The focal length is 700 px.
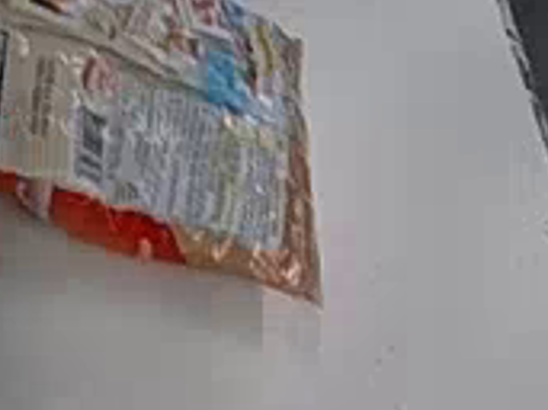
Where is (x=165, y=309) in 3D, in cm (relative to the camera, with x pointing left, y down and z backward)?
(5.2, 4.9, -32.4)

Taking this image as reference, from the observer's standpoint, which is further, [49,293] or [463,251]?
[463,251]

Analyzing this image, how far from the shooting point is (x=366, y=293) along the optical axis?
0.40 metres

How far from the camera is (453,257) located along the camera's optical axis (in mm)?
458

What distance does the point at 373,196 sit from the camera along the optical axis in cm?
44.2

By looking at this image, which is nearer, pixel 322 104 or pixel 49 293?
pixel 49 293

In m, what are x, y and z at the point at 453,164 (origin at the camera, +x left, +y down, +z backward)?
(-0.127, -0.028, -0.505)

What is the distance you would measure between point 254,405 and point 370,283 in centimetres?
11.4

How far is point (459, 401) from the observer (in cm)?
40.0

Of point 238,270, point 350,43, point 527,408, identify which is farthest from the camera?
point 350,43

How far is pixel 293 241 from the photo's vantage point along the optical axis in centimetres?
33.8

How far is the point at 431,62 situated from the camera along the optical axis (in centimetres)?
55.2

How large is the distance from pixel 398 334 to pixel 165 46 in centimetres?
20.5

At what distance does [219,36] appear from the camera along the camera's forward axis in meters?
0.36

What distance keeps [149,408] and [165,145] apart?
11.6cm

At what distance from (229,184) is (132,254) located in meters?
0.06

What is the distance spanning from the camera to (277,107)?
362 mm

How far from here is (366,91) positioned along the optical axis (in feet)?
1.61

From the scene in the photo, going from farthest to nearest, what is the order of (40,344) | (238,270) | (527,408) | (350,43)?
(350,43)
(527,408)
(238,270)
(40,344)

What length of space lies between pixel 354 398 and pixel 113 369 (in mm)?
133

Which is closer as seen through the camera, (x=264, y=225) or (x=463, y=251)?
(x=264, y=225)

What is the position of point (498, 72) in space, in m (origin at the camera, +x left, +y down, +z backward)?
(-0.187, -0.110, -0.601)
